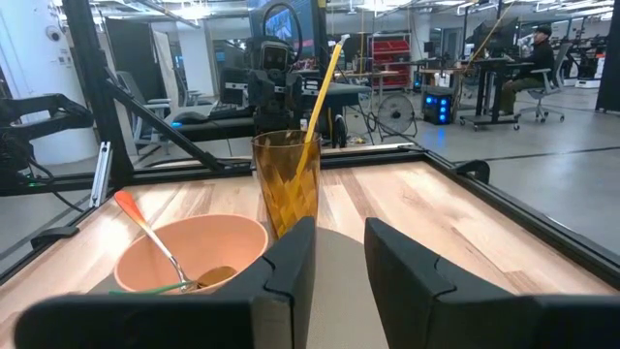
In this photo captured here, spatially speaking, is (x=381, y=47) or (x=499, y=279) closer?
(x=499, y=279)

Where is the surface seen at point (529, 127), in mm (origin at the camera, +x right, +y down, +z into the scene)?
(2954, -639, 4186)

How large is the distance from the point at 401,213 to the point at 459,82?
4.599 metres

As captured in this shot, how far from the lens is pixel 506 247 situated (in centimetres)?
40.8

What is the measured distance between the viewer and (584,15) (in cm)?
474.3

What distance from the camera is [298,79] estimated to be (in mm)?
566

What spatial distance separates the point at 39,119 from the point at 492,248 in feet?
3.150

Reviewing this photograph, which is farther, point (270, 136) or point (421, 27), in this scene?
point (421, 27)

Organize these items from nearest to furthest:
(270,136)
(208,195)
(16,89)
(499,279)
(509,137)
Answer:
(499,279) → (270,136) → (208,195) → (16,89) → (509,137)

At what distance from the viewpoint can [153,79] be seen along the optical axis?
3452mm

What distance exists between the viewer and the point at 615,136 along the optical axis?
357.4 cm

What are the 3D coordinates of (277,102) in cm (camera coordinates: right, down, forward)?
(-6.2, -13.5, 58.3)

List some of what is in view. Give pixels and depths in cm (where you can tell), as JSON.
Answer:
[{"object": "orange-handled spoon", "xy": [148, 231], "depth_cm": 34.8}, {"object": "pink bowl", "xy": [189, 251], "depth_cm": 37.2}, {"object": "amber glass", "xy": [288, 181]}]

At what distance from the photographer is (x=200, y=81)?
4654 mm

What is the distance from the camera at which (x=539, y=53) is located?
4037 mm

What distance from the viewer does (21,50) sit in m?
3.191

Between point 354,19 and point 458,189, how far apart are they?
486.2cm

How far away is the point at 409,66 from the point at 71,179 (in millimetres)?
5063
